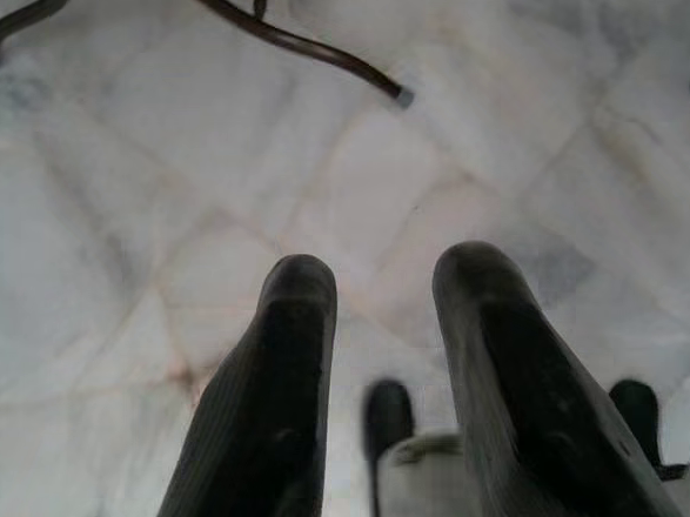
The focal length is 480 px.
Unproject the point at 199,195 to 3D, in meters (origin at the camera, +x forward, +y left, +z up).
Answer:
(0.678, 0.207, 0.089)

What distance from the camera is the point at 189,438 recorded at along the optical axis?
0.074 metres

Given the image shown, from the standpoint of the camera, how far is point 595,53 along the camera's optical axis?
0.693m

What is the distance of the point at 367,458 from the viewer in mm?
632

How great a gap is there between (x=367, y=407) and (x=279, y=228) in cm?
27.2

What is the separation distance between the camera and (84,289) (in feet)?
2.204

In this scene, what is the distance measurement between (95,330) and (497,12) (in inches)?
29.23

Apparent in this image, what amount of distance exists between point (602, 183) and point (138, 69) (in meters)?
0.707

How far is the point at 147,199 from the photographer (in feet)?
2.236

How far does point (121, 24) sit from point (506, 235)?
0.686m

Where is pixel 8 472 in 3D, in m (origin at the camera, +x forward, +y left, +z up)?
(0.653, 0.455, -0.290)

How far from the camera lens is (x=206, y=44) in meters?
0.725

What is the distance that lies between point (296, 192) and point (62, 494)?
1.691 feet

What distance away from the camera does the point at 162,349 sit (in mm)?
658

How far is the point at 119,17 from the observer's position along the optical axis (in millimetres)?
767

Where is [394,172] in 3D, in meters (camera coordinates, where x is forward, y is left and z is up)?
(0.667, -0.069, 0.121)

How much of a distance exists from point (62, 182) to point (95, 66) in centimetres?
19.6

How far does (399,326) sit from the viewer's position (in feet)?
2.122
